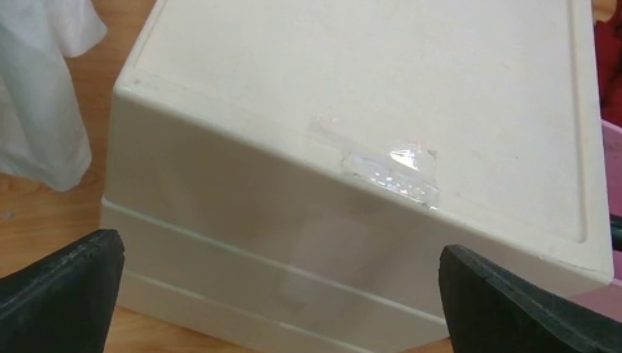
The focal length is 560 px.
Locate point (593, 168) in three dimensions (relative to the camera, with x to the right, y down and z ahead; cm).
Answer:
(10.2, -0.3, 20.6)

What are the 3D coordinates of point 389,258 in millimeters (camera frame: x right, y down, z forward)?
(28, 30, 205)

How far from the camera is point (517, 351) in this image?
102 millimetres

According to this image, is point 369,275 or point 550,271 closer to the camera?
point 550,271

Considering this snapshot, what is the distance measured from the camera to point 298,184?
0.174m

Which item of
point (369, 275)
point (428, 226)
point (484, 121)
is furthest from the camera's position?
point (369, 275)

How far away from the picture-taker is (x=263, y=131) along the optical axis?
16.4 cm

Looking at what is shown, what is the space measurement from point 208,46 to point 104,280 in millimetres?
78

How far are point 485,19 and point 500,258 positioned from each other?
3.90 inches

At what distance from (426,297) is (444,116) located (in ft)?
0.253

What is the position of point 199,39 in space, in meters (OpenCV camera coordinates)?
(-0.035, -0.042, 0.170)

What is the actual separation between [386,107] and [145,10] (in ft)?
1.122

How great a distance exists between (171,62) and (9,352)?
9.9 centimetres

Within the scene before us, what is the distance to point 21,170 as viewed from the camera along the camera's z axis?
24.8 cm

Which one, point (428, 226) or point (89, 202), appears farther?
point (89, 202)

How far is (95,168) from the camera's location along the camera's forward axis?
15.24 inches

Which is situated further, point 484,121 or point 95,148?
point 95,148

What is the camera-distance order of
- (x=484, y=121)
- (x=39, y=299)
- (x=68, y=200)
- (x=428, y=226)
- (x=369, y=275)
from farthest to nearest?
1. (x=68, y=200)
2. (x=369, y=275)
3. (x=484, y=121)
4. (x=428, y=226)
5. (x=39, y=299)

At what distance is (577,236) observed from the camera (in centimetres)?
18.9

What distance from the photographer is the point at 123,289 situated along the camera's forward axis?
0.315 m

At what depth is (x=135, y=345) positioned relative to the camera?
13.64 inches

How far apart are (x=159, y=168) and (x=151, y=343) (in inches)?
8.13

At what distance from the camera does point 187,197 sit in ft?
0.646
